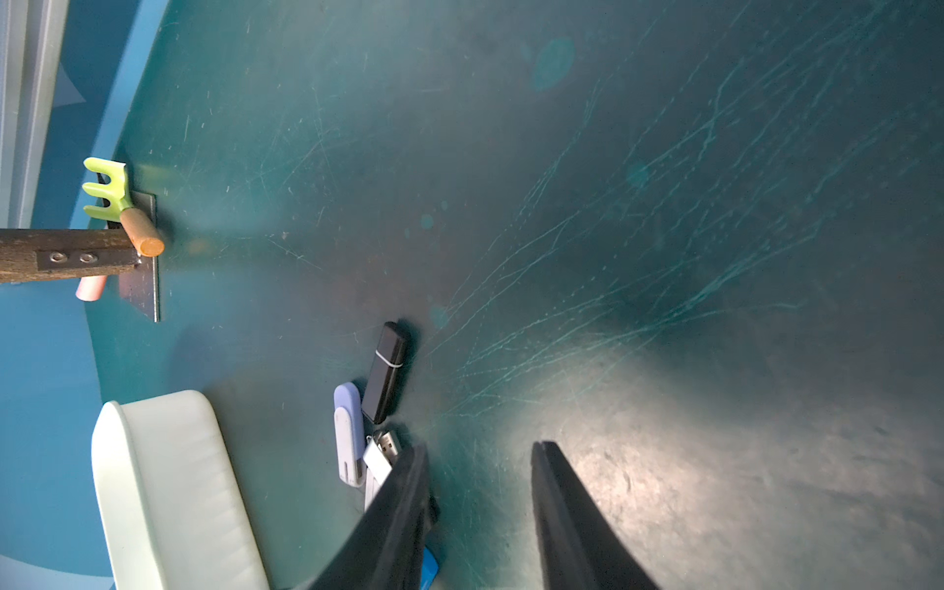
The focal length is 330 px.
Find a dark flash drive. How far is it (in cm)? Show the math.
Position in the image: (391, 349)
Edge pixels: (370, 419), (398, 326)
Apparent size = sqrt((398 - 370)^2 + (419 - 326)^2) = 97 px
True size: about 5.7 cm
Depth = focal length * true size / apparent size = 330 * 5.7 / 97 = 19.4 cm
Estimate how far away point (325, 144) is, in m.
0.215
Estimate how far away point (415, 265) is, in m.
0.181
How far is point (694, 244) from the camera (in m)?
0.113
